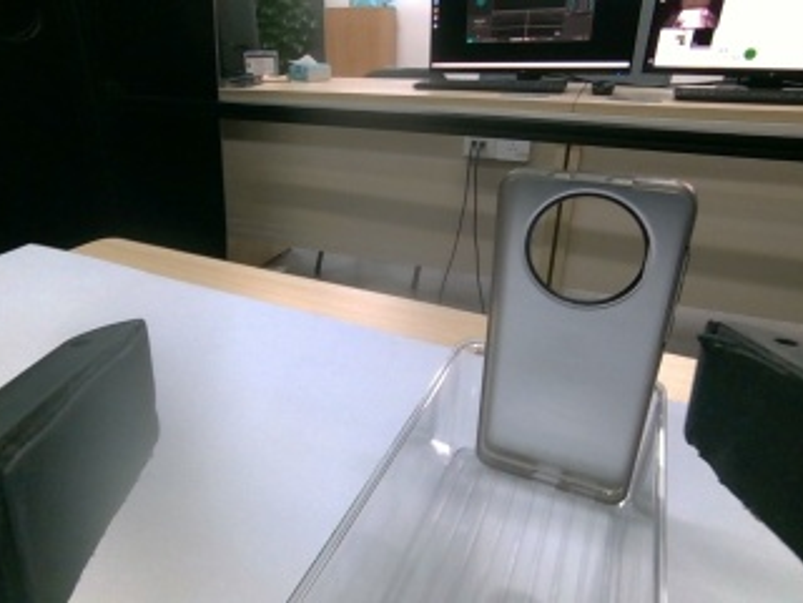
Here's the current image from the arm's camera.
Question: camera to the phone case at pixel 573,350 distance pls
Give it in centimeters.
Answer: about 26.1 centimeters

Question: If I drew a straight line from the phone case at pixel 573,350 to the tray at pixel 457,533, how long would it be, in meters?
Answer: about 0.105 meters

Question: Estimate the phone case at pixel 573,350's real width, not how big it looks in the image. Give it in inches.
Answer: about 3.0 inches

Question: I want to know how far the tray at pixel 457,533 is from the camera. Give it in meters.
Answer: about 0.266 meters

